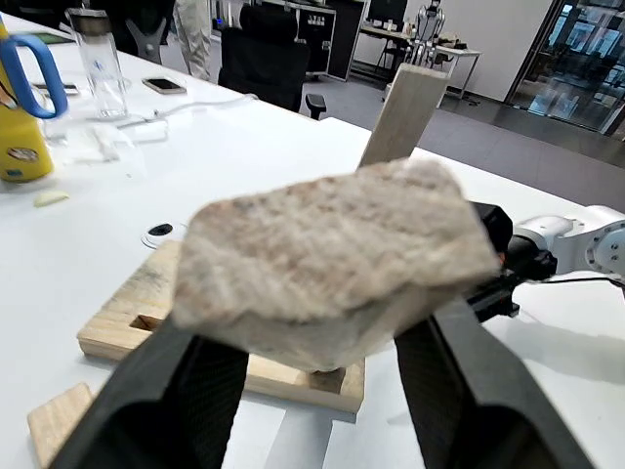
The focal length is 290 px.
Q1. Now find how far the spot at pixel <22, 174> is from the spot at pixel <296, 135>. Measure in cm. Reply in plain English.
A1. A string stretched from the spot at pixel <296, 135> to the spot at pixel <22, 174> would measure 50.7 cm.

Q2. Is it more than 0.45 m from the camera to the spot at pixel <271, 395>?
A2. No.

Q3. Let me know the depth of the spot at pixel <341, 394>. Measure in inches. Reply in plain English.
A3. The spot at pixel <341, 394> lies at roughly 9.3 in from the camera.

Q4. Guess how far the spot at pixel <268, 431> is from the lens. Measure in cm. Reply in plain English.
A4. The spot at pixel <268, 431> sits 23.2 cm from the camera.

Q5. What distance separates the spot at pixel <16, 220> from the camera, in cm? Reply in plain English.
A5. In camera coordinates, the spot at pixel <16, 220> has a depth of 36.7 cm.

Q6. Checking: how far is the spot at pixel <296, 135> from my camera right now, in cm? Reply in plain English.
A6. Looking through the camera, the spot at pixel <296, 135> is about 71.9 cm away.

